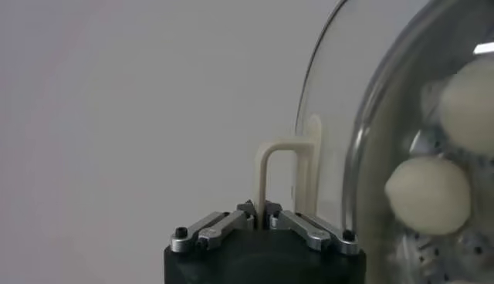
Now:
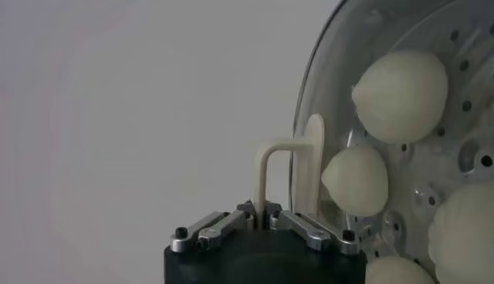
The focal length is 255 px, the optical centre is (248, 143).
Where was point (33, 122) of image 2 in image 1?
[88, 111]
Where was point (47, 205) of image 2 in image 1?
[92, 192]
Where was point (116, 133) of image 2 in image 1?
[162, 127]
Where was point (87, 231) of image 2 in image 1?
[125, 222]
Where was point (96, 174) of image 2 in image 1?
[139, 166]
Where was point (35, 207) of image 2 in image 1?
[80, 193]
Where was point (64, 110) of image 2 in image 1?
[117, 102]
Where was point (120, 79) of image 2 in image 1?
[172, 75]
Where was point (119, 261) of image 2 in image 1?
[152, 254]
